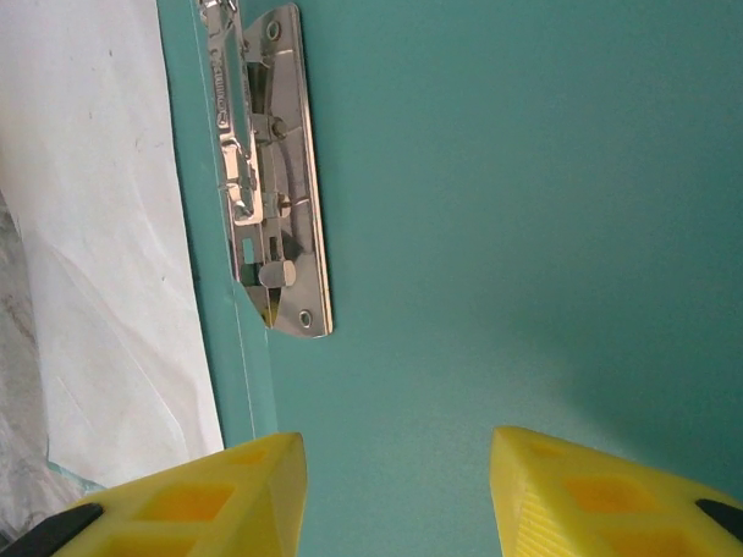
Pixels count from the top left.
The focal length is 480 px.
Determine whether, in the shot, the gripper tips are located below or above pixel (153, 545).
Above.

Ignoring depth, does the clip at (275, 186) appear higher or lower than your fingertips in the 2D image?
Higher.

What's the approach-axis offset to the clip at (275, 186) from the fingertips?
About 7.6 centimeters.

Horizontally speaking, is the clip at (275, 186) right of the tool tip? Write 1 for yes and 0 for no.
0

